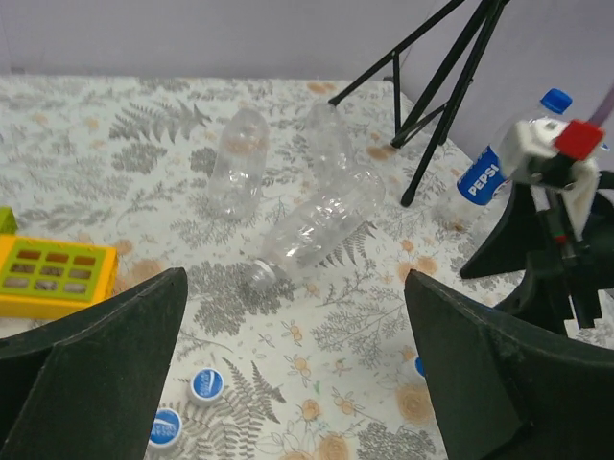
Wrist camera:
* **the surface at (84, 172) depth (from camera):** 43.9 centimetres
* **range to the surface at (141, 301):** 10.7 centimetres
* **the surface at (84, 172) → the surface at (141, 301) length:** 40.2 centimetres
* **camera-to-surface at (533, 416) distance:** 6.7 centimetres
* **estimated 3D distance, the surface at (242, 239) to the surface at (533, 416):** 40.4 centimetres
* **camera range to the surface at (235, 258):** 43.4 centimetres
